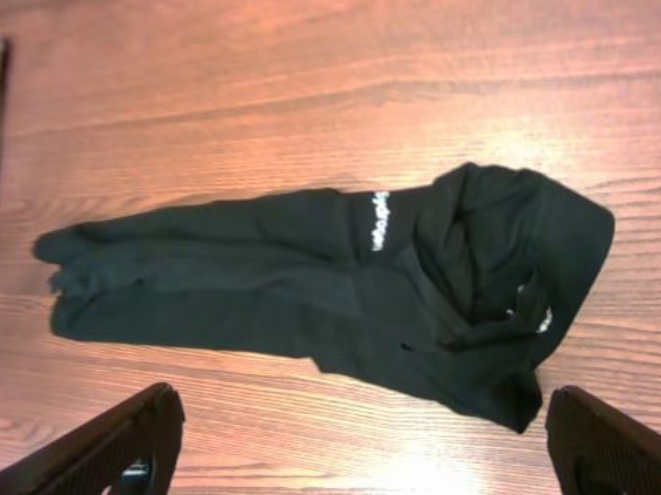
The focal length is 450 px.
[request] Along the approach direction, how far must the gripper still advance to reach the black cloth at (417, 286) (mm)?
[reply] 226 mm.
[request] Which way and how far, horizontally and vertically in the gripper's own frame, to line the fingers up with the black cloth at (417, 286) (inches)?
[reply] 1.6 in right, then 3.9 in down.
